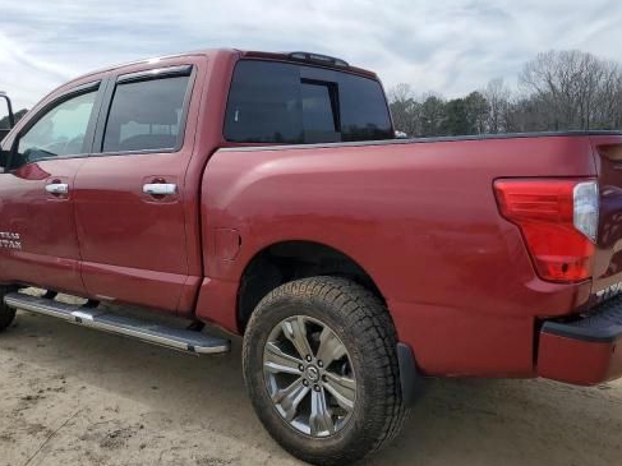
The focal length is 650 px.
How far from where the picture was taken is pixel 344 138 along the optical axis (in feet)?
14.3

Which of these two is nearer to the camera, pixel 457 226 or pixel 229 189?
pixel 457 226

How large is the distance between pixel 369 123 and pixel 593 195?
2.48 metres

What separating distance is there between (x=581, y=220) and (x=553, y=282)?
24cm

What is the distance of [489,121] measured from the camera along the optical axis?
2220 cm

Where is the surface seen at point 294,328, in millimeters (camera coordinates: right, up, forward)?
(-79, -455, 3087)

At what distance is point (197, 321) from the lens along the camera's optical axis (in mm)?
3723

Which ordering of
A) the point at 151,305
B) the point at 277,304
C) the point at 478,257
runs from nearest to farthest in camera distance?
the point at 478,257, the point at 277,304, the point at 151,305

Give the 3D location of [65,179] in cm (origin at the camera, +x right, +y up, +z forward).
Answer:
(-158, 34, 420)

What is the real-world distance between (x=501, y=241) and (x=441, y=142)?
486 mm

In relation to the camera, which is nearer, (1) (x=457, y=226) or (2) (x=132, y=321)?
(1) (x=457, y=226)

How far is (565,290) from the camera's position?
2.32 metres

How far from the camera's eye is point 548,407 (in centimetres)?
381

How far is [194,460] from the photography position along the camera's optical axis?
319cm

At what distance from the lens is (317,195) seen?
9.64 ft

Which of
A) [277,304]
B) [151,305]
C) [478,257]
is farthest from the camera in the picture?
[151,305]

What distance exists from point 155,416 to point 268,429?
824mm

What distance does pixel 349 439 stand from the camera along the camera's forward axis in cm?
290

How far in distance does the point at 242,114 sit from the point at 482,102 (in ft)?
73.5

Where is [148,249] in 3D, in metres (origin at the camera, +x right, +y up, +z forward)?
(-0.93, -0.10, 3.72)

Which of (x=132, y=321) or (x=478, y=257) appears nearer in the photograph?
(x=478, y=257)

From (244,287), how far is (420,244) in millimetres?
1151

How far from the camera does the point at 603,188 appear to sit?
7.83 feet
